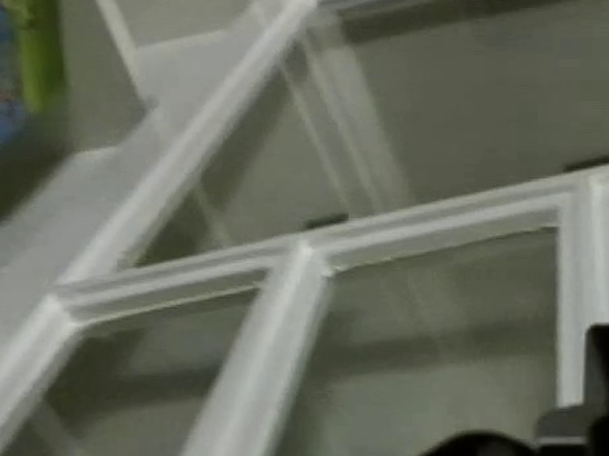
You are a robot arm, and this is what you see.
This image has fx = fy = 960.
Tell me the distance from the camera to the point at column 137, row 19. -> 105.6 centimeters
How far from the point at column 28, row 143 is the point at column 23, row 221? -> 9.1 centimeters
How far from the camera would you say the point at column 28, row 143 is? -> 80.5 centimeters
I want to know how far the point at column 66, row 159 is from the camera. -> 81.8 centimeters
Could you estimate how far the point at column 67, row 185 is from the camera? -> 78.1 centimeters
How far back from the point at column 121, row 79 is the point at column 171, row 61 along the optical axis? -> 22.0 centimeters
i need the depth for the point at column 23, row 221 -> 73.9 centimeters
